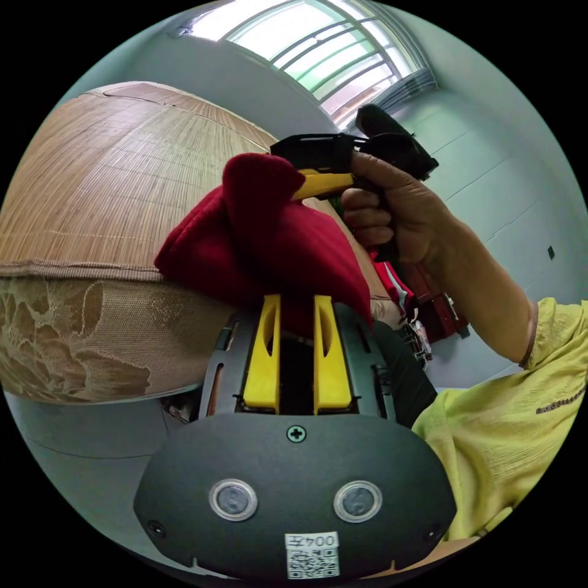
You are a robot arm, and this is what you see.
Prompt: Where along the depth axis is the point at x=174, y=413, counting from the camera?
Response: 50.1 cm

Prompt: Where along the depth axis is the point at x=177, y=302, counting from the camera?
Response: 17.1 cm

Prompt: Where along the depth axis is the point at x=154, y=212, counting from the camera?
Response: 17.9 cm

Prompt: Where along the depth axis is the point at x=193, y=204, counting from the camera?
Response: 23.6 cm

Prompt: Where along the depth axis is the point at x=385, y=279, counting from the camera?
Response: 100.0 cm

